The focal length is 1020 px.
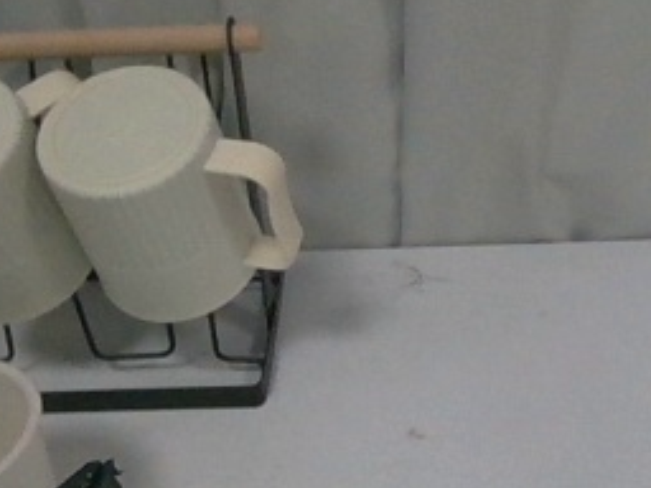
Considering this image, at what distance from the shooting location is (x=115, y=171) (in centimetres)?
41.8

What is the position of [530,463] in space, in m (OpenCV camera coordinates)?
(0.095, 0.102, 0.463)

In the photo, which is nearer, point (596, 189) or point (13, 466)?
point (13, 466)

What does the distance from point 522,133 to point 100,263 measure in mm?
248

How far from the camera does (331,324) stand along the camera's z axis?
57.0 cm

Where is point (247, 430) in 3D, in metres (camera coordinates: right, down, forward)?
(-0.037, 0.091, 0.499)

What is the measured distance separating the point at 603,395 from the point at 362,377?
12.4cm

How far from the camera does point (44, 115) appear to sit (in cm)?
44.2

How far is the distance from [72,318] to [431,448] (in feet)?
0.699

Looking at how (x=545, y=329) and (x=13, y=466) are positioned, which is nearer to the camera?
(x=13, y=466)

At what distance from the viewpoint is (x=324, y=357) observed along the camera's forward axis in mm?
545

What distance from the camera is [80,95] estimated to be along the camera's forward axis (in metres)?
0.444

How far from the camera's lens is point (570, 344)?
0.536 meters

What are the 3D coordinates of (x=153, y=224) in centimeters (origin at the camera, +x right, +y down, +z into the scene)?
(-7.1, -0.8, 43.0)

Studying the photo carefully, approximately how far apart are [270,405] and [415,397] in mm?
73

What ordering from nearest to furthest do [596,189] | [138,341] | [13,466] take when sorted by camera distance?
[13,466], [138,341], [596,189]

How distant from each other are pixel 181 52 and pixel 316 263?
0.623ft

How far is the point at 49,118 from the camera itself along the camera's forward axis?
439 mm

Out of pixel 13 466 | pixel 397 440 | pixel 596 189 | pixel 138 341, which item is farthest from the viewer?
pixel 596 189

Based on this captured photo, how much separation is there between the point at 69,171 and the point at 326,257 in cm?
24.0

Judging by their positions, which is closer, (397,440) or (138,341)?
(397,440)

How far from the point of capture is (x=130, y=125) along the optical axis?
43.0 centimetres

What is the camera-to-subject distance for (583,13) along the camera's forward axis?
0.518 m
